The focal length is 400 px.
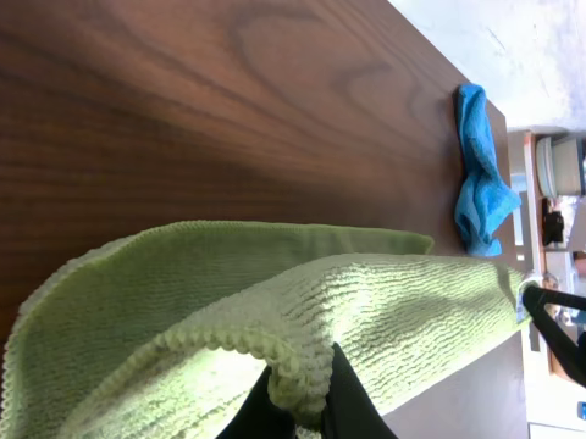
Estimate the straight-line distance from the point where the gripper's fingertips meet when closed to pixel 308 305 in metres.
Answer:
0.013

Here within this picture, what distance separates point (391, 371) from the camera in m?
0.132

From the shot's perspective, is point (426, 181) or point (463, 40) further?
point (463, 40)

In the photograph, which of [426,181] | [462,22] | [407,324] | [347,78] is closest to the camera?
[407,324]

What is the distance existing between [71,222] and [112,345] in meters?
0.045

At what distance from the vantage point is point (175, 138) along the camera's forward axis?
0.172 m

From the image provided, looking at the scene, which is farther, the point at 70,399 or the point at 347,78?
the point at 347,78

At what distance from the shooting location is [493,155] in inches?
21.01

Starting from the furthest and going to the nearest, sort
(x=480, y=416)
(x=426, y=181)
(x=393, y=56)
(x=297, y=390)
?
(x=480, y=416) > (x=426, y=181) > (x=393, y=56) > (x=297, y=390)

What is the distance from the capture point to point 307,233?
0.231 metres

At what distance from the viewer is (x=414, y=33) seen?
42.1cm

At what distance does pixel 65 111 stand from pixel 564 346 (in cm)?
32.7

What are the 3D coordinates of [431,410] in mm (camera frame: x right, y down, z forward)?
(137, 189, 386)

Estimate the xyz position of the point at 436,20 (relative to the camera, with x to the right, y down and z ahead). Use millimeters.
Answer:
(171, -238, 465)

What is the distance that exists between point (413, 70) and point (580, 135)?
108.0cm

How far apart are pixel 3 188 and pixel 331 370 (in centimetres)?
11.3

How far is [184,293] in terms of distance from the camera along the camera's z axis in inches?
6.42

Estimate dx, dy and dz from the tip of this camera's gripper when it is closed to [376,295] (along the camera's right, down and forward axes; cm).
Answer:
(2.7, -0.8, 3.8)

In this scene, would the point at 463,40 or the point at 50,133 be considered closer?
the point at 50,133

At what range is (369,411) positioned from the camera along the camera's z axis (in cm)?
6.1

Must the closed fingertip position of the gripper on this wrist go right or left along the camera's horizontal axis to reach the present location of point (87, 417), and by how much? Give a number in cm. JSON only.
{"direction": "left", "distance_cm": 6.5}

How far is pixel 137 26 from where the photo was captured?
16.1 centimetres

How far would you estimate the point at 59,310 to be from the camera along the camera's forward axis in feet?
0.417

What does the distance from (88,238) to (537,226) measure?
1171mm

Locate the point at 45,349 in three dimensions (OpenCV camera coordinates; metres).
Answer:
(-0.076, 0.040, 0.124)

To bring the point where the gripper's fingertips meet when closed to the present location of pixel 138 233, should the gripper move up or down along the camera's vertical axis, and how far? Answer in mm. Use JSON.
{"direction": "up", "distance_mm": 28}

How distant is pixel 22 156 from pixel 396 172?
29.0 centimetres
